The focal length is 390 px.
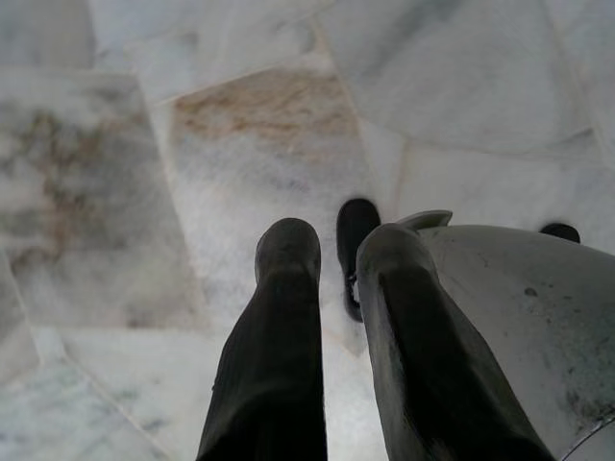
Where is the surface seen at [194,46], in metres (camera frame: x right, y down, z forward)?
(-0.183, -0.291, 0.614)

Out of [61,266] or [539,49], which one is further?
[61,266]

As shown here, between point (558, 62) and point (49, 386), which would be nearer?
point (558, 62)

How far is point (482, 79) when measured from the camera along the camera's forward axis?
59.6 cm

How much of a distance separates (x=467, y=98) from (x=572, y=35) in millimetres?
178

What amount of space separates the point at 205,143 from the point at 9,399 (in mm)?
584

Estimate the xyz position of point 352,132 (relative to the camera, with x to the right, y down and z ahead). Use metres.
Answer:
(0.066, -0.154, 0.614)

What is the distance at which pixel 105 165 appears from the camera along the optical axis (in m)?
0.64

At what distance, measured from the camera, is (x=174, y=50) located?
61.7cm

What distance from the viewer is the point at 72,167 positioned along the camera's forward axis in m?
0.65

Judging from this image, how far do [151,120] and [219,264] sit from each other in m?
0.26

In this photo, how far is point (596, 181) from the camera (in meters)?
0.61

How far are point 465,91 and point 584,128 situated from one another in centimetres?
19.3

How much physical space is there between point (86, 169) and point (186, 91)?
213 millimetres

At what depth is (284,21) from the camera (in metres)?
0.60

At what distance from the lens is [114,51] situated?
622mm

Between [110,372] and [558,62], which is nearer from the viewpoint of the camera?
[558,62]

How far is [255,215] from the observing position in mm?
636

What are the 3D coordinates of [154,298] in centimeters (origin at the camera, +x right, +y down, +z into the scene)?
(-26.5, 11.6, 65.9)

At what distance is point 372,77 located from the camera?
1.977 ft

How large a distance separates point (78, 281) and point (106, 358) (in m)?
0.14
